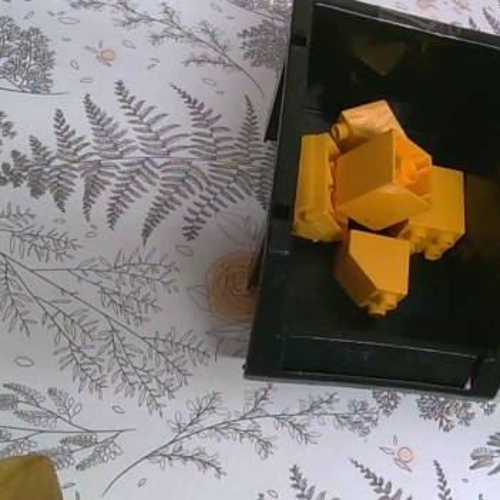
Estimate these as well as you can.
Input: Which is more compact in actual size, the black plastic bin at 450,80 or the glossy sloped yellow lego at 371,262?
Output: the glossy sloped yellow lego
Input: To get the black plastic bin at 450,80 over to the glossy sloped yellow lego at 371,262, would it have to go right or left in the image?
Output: left
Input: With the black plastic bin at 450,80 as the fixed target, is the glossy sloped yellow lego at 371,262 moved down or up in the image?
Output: up
